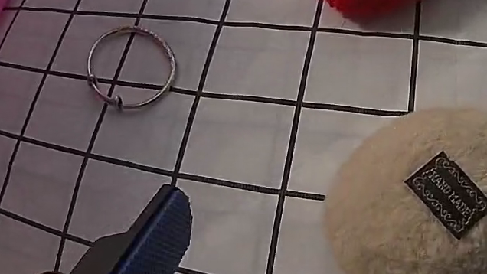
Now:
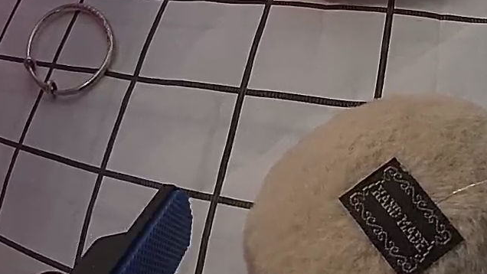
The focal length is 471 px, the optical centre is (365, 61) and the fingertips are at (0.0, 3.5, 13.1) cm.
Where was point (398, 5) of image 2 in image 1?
[422, 33]
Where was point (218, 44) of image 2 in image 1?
[272, 64]
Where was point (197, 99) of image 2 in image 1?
[258, 110]
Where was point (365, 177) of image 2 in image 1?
[422, 165]
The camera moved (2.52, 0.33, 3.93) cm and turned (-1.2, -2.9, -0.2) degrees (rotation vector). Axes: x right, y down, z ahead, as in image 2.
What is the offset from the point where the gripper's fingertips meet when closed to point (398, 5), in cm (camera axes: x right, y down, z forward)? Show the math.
Match in image 1: (422, 33)
Lens distortion: small
Corrected for the turn = (422, 33) rotated by (1.2, 2.9, 0.2) degrees = (447, 23)
Shift in x = 447 - 398 = 49 px
Pixels from centre = 447 - 365 = 82 px
Depth = (focal length · move right - pixels from centre · move ahead) / shift = (471 · 2.52 - 82 · 3.93) / 49 = (1186.92 - 322.26) / 49 = 864.66 / 49 = 17.6 cm
Right of the camera = (x - centre x) · depth / focal length = (398 - 365) · 17.6 / 471 = 1.2 cm
Down from the camera = (y - centre y) · depth / focal length = (5 - 61) · 17.6 / 471 = -2.1 cm
From the fingertips = (right, down, depth) - fingertips = (1.2, -2.1, 17.6) - (0.0, 3.5, 13.1) = (1.2, -5.6, 4.5) cm
Between the fingers? no
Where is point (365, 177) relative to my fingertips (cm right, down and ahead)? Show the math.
Match in image 1: (422, 165)
Lens distortion: small
Corrected for the turn = (422, 165) rotated by (1.2, 2.9, 0.2) degrees = (446, 156)
Shift in x = 446 - 365 = 81 px
Pixels from centre = 446 - 365 = 81 px
Depth = (focal length · move right - pixels from centre · move ahead) / shift = (471 · 2.52 - 81 · 3.93) / 81 = (1186.92 - 318.33) / 81 = 868.59 / 81 = 10.7 cm
Right of the camera = (x - centre x) · depth / focal length = (365 - 365) · 10.7 / 471 = 0.0 cm
Down from the camera = (y - centre y) · depth / focal length = (177 - 61) · 10.7 / 471 = 2.6 cm
From the fingertips = (right, down, depth) - fingertips = (0.0, 2.6, 10.7) - (0.0, 3.5, 13.1) = (0.0, -0.9, -2.4) cm
Between the fingers? maybe
